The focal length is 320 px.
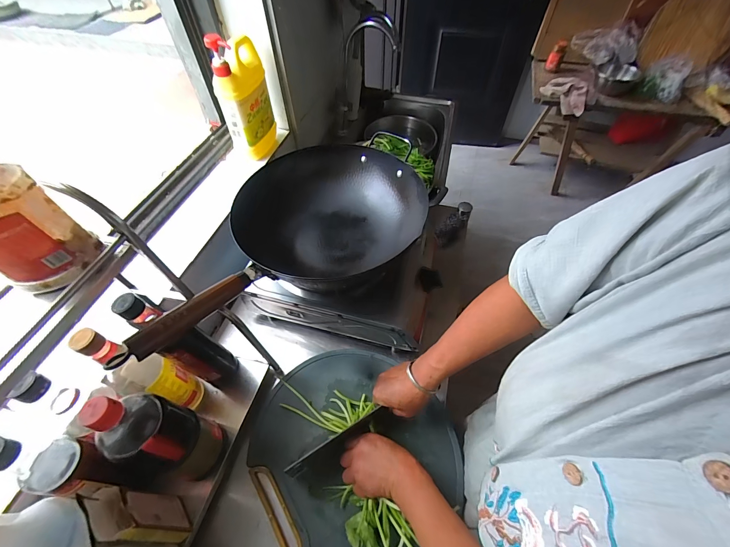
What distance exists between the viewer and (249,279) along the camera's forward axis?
0.47m

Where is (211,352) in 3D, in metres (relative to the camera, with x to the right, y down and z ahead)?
(-0.263, 0.136, 0.551)

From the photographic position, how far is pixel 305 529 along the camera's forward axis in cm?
47.9

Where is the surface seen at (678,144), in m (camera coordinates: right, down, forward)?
(1.710, -0.706, 1.748)

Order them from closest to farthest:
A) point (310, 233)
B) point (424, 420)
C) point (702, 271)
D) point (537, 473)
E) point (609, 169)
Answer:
point (702, 271)
point (537, 473)
point (424, 420)
point (310, 233)
point (609, 169)

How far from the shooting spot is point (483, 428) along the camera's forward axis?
48.1 cm

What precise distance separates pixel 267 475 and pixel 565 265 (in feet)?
1.75

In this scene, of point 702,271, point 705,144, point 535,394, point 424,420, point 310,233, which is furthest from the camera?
point 705,144

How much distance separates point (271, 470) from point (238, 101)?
2.289 ft

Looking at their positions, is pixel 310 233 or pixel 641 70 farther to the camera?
pixel 641 70

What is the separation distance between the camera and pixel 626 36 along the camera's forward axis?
1741 millimetres

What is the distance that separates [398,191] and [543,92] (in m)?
1.62

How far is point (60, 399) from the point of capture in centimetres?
39.3

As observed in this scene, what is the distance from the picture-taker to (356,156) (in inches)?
26.59

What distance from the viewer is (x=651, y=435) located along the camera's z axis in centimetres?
18.3

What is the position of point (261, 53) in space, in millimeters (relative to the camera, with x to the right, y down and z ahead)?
(-240, -511, 745)

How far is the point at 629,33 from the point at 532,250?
2.27 m

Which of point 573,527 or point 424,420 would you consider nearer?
point 573,527

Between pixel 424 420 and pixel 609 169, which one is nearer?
pixel 424 420

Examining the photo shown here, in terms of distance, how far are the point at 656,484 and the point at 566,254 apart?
7.30 inches

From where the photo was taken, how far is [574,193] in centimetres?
212.6

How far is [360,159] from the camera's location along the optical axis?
68.0cm

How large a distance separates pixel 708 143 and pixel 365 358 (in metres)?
2.11
